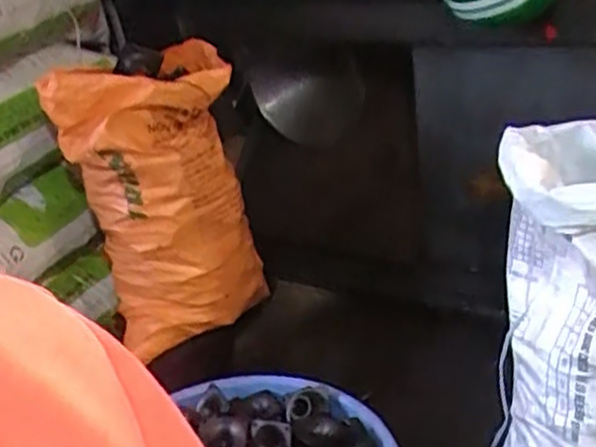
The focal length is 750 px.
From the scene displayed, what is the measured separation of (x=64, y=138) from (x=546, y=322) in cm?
109.9

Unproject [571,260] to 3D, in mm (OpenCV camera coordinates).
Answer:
(444, 60, 1219)

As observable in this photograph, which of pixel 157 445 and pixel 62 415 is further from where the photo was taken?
pixel 157 445

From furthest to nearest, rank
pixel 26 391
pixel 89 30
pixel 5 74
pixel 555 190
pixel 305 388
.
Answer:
pixel 89 30 > pixel 5 74 > pixel 305 388 > pixel 555 190 > pixel 26 391

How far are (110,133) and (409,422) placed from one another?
36.53 inches

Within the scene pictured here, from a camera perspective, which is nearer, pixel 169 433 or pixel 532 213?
pixel 169 433

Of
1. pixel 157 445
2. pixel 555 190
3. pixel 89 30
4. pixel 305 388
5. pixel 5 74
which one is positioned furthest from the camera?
pixel 89 30

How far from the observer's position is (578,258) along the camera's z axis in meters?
1.204

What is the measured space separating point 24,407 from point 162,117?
1554 mm

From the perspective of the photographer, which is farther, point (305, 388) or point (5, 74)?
point (5, 74)

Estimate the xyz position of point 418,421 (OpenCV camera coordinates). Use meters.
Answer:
(0.268, 0.441, 1.673)

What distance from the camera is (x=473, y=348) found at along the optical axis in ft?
5.519

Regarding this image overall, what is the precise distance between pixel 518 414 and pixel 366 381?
1.598ft

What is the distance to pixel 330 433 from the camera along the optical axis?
1.376m

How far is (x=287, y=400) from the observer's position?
1.503 m

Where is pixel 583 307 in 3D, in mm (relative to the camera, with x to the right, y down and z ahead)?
(462, 136, 1216)

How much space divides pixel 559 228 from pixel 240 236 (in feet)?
2.792

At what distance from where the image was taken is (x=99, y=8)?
2.434m

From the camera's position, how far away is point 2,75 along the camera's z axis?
5.971 feet

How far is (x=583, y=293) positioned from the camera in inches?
47.82

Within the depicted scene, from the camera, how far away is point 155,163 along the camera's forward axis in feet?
5.453

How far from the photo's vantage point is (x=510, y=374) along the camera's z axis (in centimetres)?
140.8

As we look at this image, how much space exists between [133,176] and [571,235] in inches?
37.09
